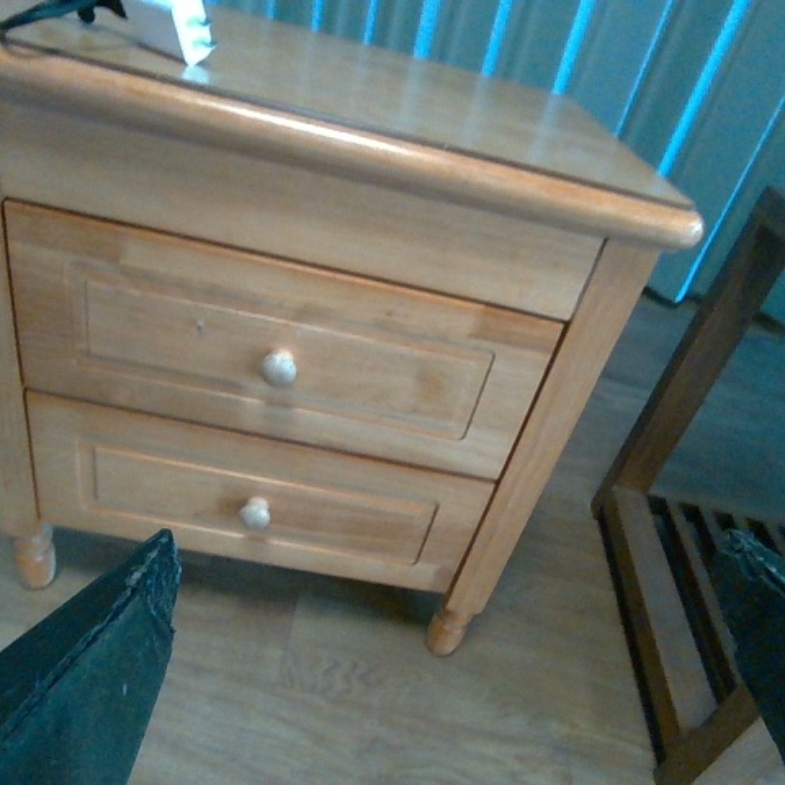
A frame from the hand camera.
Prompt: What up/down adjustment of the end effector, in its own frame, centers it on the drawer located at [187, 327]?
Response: You'd move 11.3 cm down.

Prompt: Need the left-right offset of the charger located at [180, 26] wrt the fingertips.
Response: That's 12.7 cm to the left.

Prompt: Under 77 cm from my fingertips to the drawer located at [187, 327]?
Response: Yes.

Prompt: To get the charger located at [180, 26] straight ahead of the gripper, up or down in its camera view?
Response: That's a move up.

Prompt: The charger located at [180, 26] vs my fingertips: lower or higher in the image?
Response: In the image, the charger located at [180, 26] appears higher than the fingertips.

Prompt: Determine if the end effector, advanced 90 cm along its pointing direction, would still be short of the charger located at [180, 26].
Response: No.

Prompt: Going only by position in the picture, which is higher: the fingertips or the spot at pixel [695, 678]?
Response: In the picture, the fingertips appear higher than the spot at pixel [695, 678].

